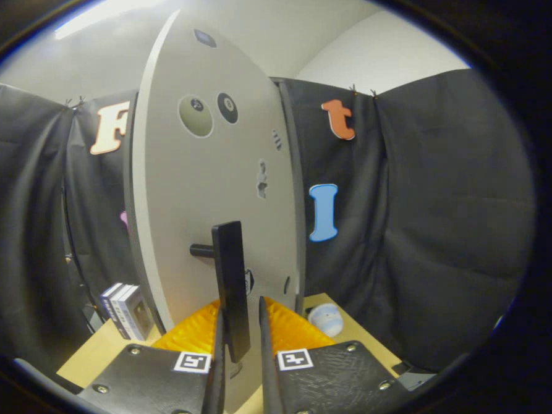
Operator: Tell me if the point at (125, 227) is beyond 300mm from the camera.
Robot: yes
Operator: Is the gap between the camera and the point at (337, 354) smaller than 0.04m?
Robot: no
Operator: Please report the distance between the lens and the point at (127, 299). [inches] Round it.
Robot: about 19in
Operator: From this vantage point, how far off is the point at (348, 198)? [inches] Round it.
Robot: about 39in
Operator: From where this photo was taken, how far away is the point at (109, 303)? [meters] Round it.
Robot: about 0.44m
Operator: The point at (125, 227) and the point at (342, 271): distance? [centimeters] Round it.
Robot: about 112cm
